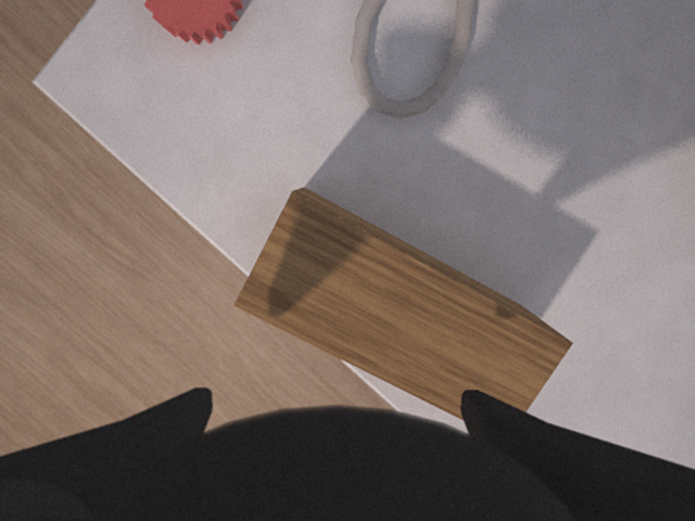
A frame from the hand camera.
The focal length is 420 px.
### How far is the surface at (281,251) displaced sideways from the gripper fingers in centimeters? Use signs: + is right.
-2

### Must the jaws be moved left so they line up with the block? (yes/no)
no

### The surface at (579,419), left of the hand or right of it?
right

